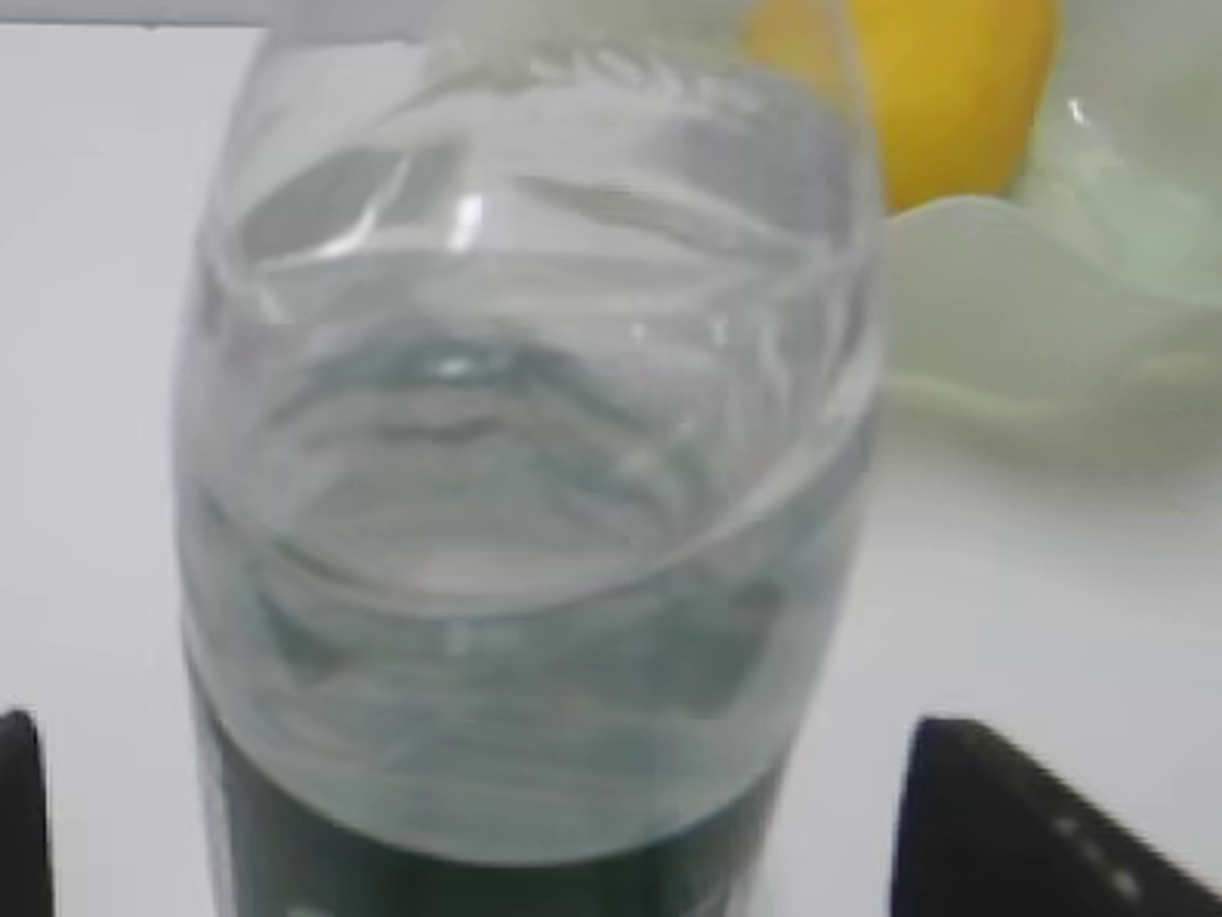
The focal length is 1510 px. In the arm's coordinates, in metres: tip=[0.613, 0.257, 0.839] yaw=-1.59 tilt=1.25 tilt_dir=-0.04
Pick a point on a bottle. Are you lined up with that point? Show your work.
Bottle: pixel (532, 659)
Going straight down, the gripper lands at: (468, 866)
Offset right in the image ~ 0.003 m
Offset up in the image ~ 0.006 m
Image right, in the arm's axes = (cos(yaw), sin(yaw)) = (cos(-1.59), sin(-1.59)) = (-0.019, -1.000)
Image up, in the arm's axes = (-sin(yaw), cos(yaw)) = (1.000, -0.019)
Move = offset right * image right + offset up * image up = 0.003 * (-0.019, -1.000) + 0.006 * (1.000, -0.019) = (0.006, -0.003) m
Target = tip + move = (0.613, 0.257) + (0.006, -0.003) = (0.619, 0.254) m
Distance to move = sqrt(0.006**2 + (-0.003)**2) = 0.007 m
Lined up (within 0.02 m)? 0.007 < 0.02, so yes
